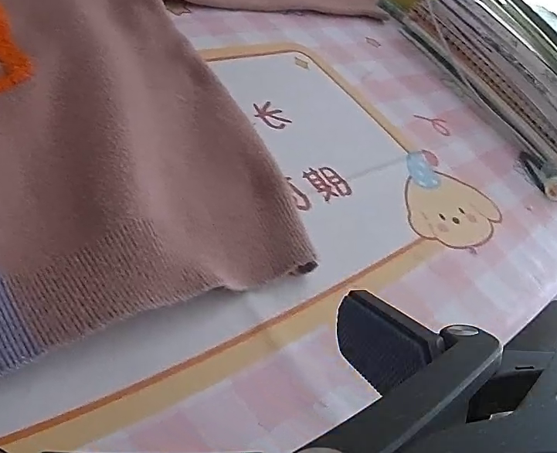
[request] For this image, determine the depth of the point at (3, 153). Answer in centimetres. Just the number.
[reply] 24.9
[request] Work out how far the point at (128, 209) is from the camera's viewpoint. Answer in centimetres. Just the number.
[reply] 24.9
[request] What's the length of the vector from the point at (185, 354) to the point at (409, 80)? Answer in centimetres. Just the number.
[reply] 36.2
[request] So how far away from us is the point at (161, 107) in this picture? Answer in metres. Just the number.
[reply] 0.327
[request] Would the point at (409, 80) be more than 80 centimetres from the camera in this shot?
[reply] no
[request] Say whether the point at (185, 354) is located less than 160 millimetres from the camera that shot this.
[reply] no
